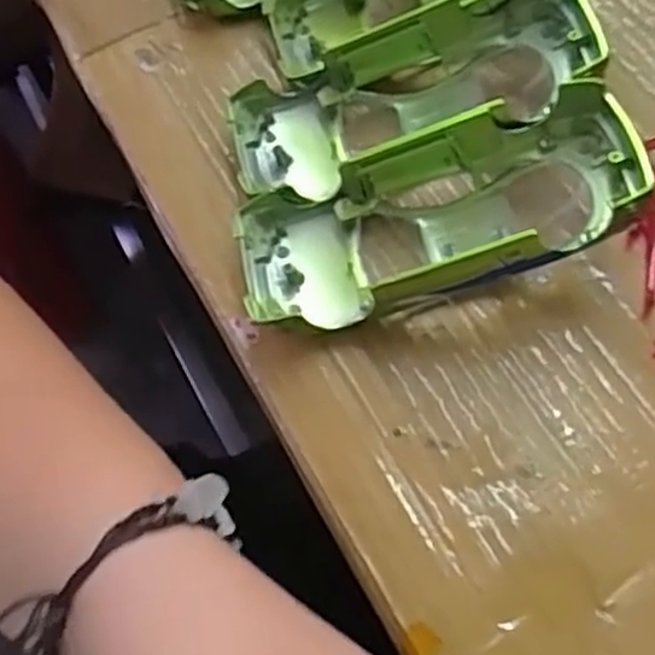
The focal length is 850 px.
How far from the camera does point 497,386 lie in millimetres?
274

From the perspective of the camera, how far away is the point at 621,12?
0.354 metres

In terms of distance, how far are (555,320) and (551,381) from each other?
0.026 metres

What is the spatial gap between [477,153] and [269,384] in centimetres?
10.5

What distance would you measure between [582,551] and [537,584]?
1.7cm

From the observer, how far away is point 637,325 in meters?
0.283

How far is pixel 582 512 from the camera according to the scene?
0.252 m

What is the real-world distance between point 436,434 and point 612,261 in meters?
0.092

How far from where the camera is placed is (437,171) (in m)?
0.300

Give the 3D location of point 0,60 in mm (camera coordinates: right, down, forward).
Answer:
(-453, -369, 1203)

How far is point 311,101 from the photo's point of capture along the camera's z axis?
0.330 meters

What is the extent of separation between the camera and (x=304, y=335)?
11.15 inches

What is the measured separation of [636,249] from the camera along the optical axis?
0.296 meters

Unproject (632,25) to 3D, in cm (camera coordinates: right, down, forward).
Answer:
(12.6, -12.4, 35.1)

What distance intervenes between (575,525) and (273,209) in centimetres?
14.6

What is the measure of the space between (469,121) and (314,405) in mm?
106

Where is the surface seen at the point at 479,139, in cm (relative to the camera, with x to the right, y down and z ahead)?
(5.1, -6.3, 28.5)

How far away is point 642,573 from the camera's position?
0.242 meters
